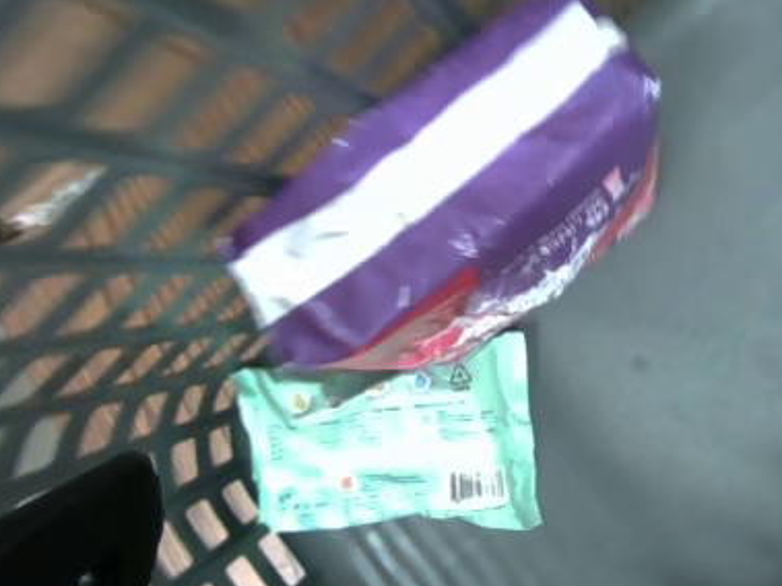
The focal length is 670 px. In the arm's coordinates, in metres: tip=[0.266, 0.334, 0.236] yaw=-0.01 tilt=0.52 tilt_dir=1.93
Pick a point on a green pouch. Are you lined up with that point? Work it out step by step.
Green pouch: at (419, 448)
Where the gripper would land: (572, 344)
Gap right in the image: about -0.064 m
Gap up in the image: about -0.045 m
Image right, in the arm's axes = (cos(yaw), sin(yaw)) = (cos(-0.01), sin(-0.01)) = (1.000, -0.010)
Image up, in the arm's axes = (-sin(yaw), cos(yaw)) = (0.010, 1.000)
Move = gap right * image right + gap up * image up = -0.064 * (1.000, -0.010) + (-0.045) * (0.010, 1.000) = (-0.064, -0.044) m
Target = tip + move = (0.266, 0.334) + (-0.064, -0.044) = (0.202, 0.290) m
Length of the move = sqrt((-0.064)^2 + (-0.044)^2) = 0.078 m
Lined up (within 0.02 m)? 0.078 >= 0.02, so no
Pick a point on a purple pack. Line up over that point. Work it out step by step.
Purple pack: at (477, 188)
Where the gripper would land: (572, 344)
Gap right in the image: about -0.018 m
Gap up in the image: about 0.055 m
Image right, in the arm's axes = (cos(yaw), sin(yaw)) = (cos(-0.01), sin(-0.01)) = (1.000, -0.010)
Image up, in the arm's axes = (-sin(yaw), cos(yaw)) = (0.010, 1.000)
Move = gap right * image right + gap up * image up = -0.018 * (1.000, -0.010) + 0.055 * (0.010, 1.000) = (-0.017, 0.055) m
Target = tip + move = (0.266, 0.334) + (-0.017, 0.055) = (0.249, 0.389) m
Length of the move = sqrt((-0.017)^2 + 0.055^2) = 0.058 m
Lined up to begin with (within 0.02 m)? 0.058 >= 0.02, so no
